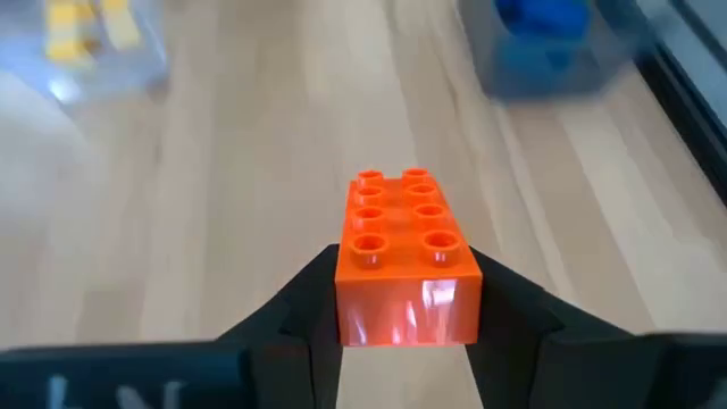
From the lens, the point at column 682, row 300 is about 27.4 cm away.
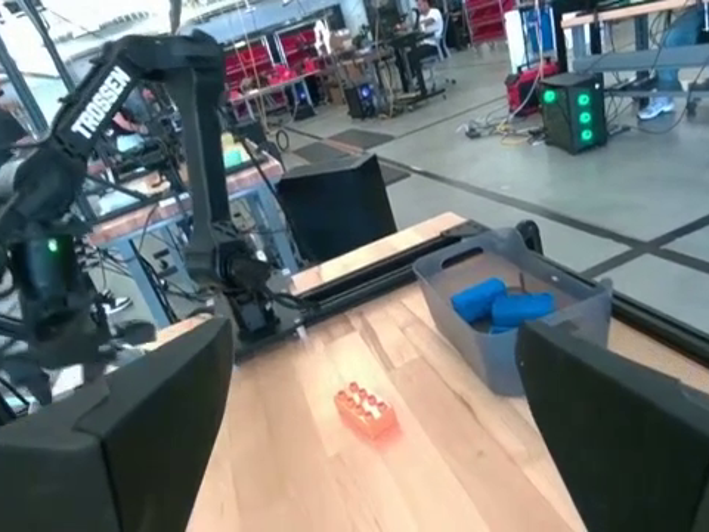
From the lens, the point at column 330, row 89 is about 586.1 cm away.
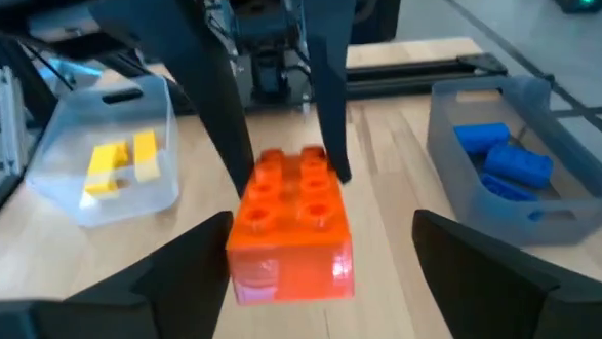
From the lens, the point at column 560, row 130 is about 40.6 cm away.
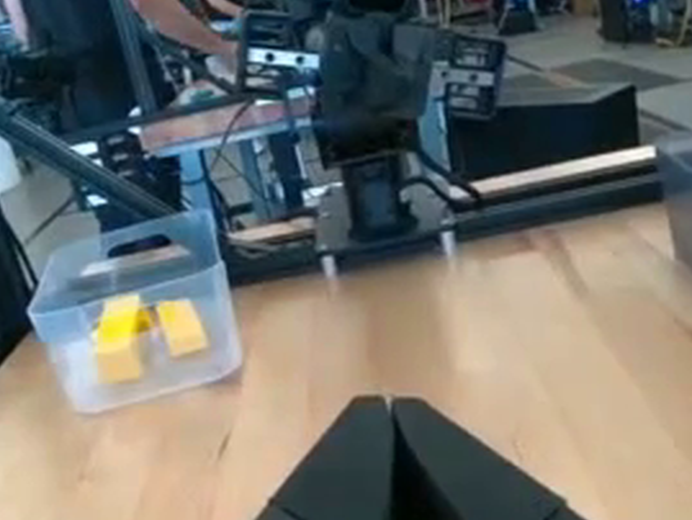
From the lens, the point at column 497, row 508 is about 7.6 cm away.
